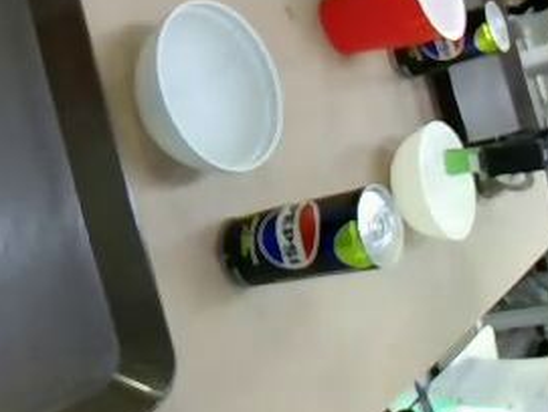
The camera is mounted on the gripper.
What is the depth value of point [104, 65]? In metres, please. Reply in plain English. That's 0.446 m.
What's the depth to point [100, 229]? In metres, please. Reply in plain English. Close to 0.419 m.
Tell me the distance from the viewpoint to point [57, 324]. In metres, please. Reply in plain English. Approximately 0.401 m.
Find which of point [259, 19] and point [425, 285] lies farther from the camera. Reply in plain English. Point [425, 285] sits farther back.
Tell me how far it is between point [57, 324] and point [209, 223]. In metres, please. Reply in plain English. Roughly 0.141 m in a straight line.
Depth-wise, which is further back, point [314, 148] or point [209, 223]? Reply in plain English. Point [314, 148] is deeper.
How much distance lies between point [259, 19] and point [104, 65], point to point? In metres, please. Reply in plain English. My estimate is 0.186 m.
